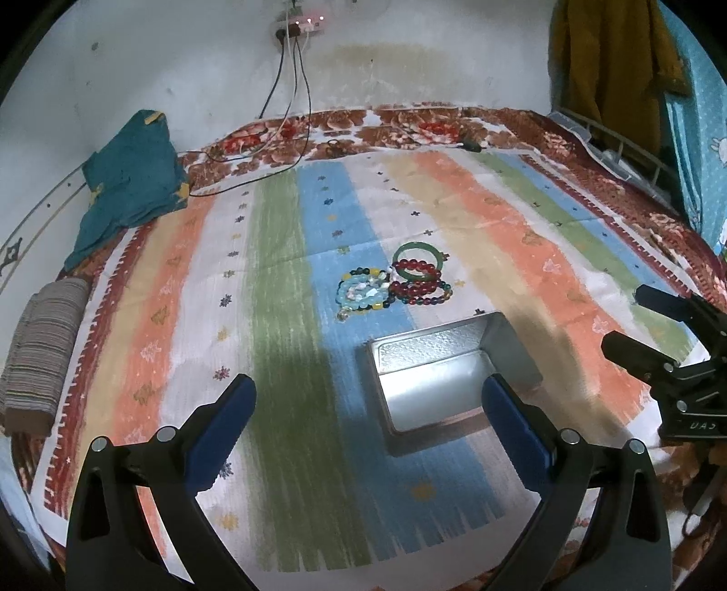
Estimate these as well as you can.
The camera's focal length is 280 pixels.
Give me the direct distance from pixel <478, 261> to pixel <363, 250>. Answer in a sentence. Answer: A string stretched from pixel <478, 261> to pixel <363, 250> would measure 180 millimeters.
Give the depth of pixel <290, 391> relative to the camera. Answer in a sentence. Answer: From the viewpoint of this photo, pixel <290, 391> is 274 millimeters away.
Please determine whether pixel <251, 217> is closer to the camera than pixel <161, 267>. Answer: no
Is the separation between pixel <459, 428> and the camera under 400 millimeters? Answer: yes
need distance pixel <459, 428> to pixel <161, 267>
Answer in a sentence. Answer: Going straight from pixel <459, 428> to pixel <161, 267> covers 551 millimeters.
From the viewpoint of this shot, is pixel <478, 261> under 200 millimeters away? Answer: no
